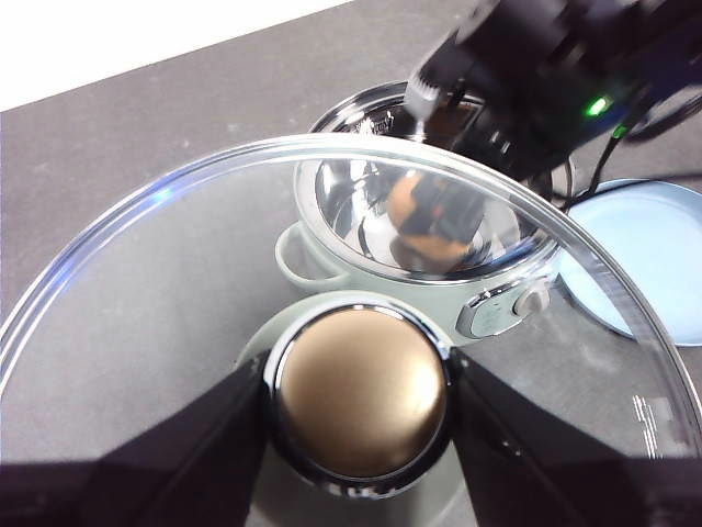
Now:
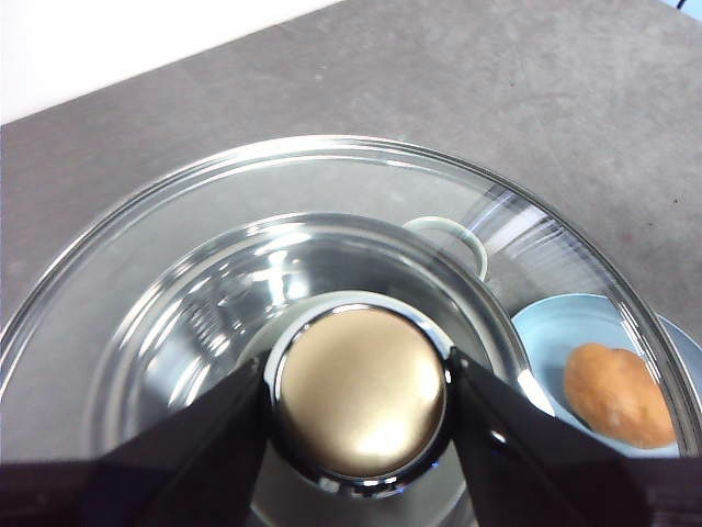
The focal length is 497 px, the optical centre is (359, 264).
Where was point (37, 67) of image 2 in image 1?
out of view
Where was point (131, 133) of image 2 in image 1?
[311, 50]
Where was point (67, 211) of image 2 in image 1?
[264, 97]
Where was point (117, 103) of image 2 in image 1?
[303, 30]
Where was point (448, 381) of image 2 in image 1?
moved
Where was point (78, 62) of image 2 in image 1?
out of view
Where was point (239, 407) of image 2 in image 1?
on the gripper
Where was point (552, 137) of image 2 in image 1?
hidden
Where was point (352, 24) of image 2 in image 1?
out of view
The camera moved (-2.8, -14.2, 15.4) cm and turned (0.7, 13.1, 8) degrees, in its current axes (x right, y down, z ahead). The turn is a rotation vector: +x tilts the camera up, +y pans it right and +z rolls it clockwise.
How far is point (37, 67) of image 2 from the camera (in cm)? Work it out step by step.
Match in image 1: out of view, so can't triangulate
Depth by eye ≈ 55.4 cm
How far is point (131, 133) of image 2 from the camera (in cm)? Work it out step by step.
Match in image 1: (311, 50)
Lens distortion: small
Corrected for the turn = (311, 50) rotated by (-0.7, -13.1, -8) degrees = (161, 63)
Shift in y = 63 − 133 = -70 px
Pixels from centre = 63 − 264 = -201 px
Depth = (focal length × move down − pixels from centre × move ahead) ÷ shift = (497 × (-14.2) − (-201) × 15.4) ÷ (-70) = (-7057.4 − (-3095.4)) ÷ (-70) = -3962 ÷ (-70) = 56.6 cm
